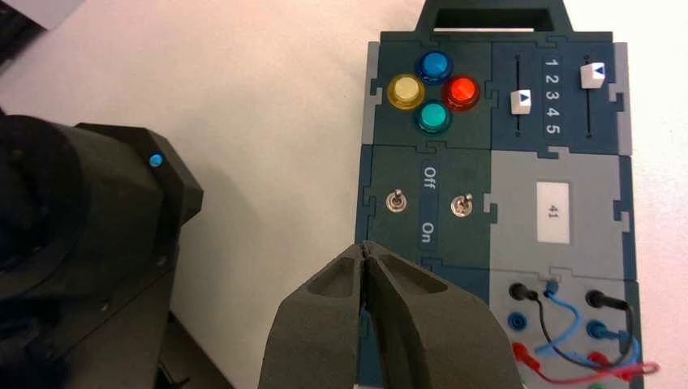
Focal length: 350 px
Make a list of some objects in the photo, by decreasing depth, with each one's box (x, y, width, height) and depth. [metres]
control panel task board: [355, 0, 288, 389]; 0.290 m
blue cable: [535, 290, 47, 65]; 0.259 m
blue cable: [565, 332, 74, 37]; 0.252 m

